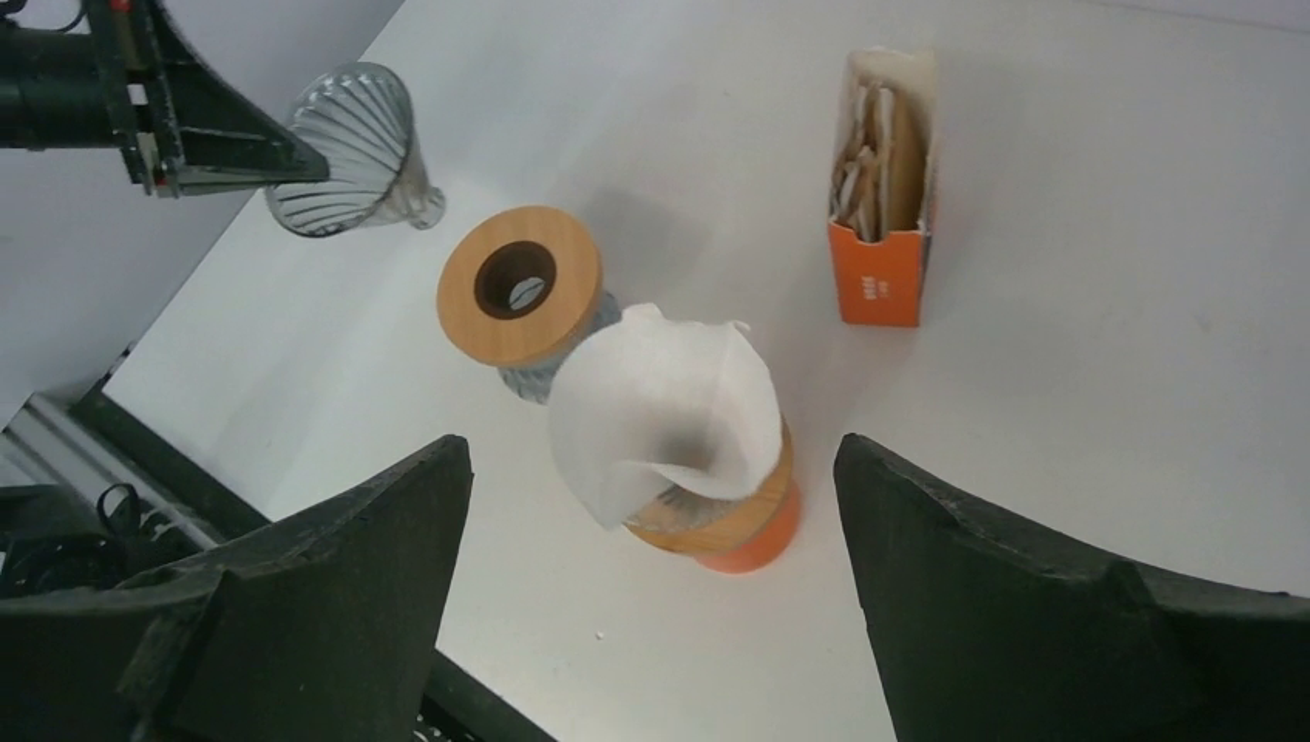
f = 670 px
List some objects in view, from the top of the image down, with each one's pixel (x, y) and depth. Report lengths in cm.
- brown paper packet: [887, 101], 42.0 cm
- clear ribbed glass cup: [357, 115], 40.5 cm
- brown paper packet: [875, 138], 42.1 cm
- brown paper packet: [858, 138], 42.0 cm
- brown paper packet: [906, 153], 42.0 cm
- brown paper packet: [855, 189], 41.0 cm
- brown paper packet: [847, 194], 40.6 cm
- orange and white box: [881, 214], 41.0 cm
- brown paper packet: [867, 220], 39.5 cm
- white paper coffee filter: [648, 404], 29.6 cm

